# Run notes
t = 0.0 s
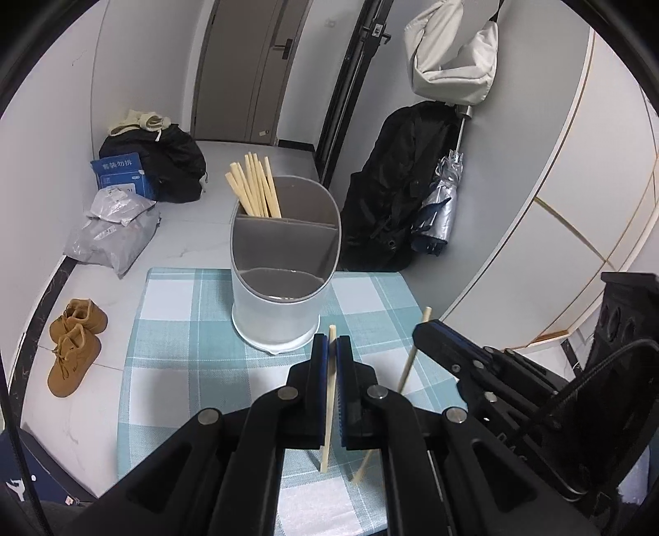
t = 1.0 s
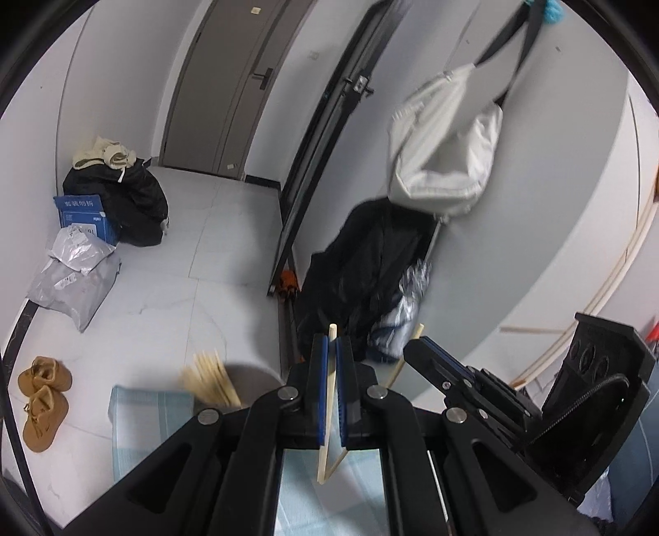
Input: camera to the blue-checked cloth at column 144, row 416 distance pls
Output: 26.8 cm.
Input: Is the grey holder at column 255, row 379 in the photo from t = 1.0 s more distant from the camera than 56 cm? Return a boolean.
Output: False
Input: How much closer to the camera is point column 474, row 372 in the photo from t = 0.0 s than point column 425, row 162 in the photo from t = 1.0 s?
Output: 25.4 cm.
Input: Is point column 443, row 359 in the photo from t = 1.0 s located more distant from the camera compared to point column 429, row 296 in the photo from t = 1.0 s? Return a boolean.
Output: False
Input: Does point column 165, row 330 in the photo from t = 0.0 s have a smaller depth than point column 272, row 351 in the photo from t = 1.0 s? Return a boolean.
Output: True
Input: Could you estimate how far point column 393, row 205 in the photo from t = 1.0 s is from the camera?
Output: 47.2 cm.
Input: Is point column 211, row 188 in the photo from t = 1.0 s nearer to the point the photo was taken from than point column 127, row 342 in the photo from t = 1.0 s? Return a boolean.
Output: False
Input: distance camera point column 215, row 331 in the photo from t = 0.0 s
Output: 29.6 cm.
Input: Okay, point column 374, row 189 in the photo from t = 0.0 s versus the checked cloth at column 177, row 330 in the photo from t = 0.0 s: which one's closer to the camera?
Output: The checked cloth at column 177, row 330 in the photo from t = 0.0 s.
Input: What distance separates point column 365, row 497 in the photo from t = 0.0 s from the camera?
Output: 19.2 cm.
